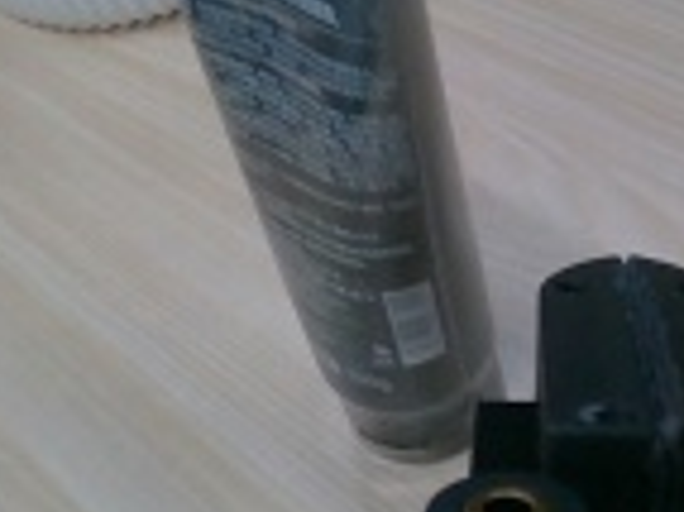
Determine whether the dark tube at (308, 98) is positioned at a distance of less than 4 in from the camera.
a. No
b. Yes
a.

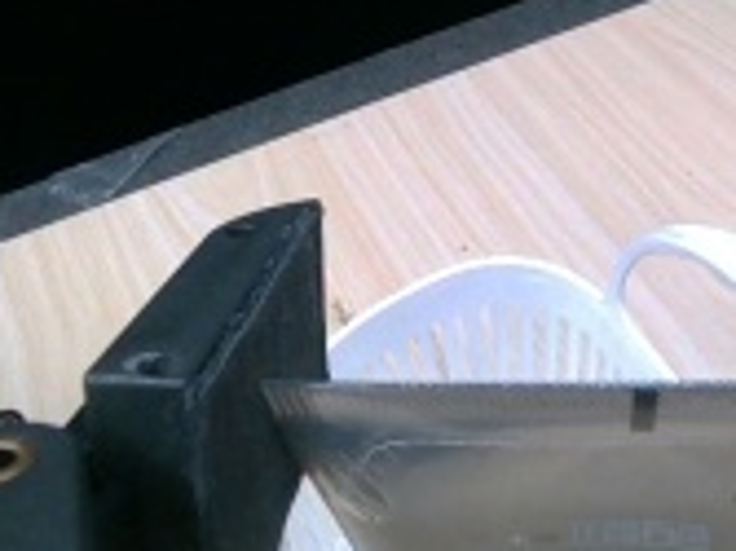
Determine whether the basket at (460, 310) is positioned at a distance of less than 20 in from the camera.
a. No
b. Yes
b.

